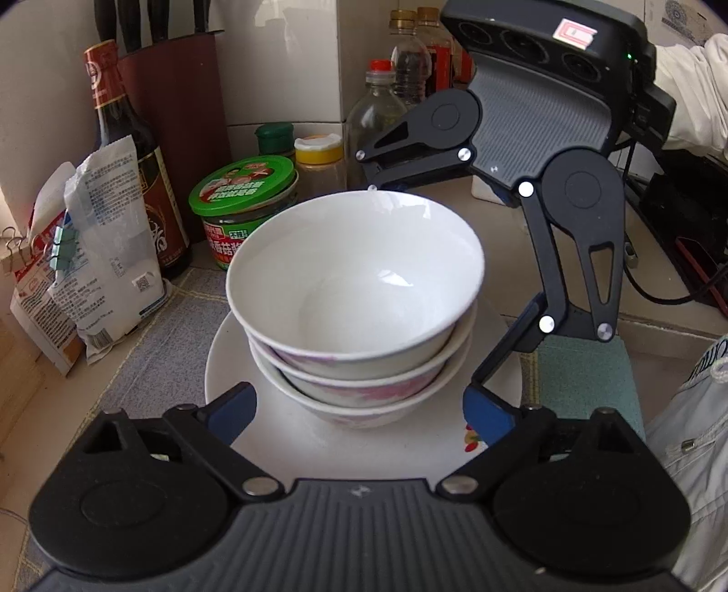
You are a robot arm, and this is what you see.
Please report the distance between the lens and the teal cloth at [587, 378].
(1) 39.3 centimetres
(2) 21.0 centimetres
2
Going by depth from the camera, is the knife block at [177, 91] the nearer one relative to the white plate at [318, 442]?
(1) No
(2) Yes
1
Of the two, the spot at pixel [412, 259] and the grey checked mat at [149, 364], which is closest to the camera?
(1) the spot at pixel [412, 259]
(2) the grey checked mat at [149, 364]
1
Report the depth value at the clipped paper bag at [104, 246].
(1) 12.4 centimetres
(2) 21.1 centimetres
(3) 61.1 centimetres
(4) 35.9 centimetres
2
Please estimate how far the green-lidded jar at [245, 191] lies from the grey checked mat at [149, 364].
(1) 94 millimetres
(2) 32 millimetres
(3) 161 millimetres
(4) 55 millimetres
3
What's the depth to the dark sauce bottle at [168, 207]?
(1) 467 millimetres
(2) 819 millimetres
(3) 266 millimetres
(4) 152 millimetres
3
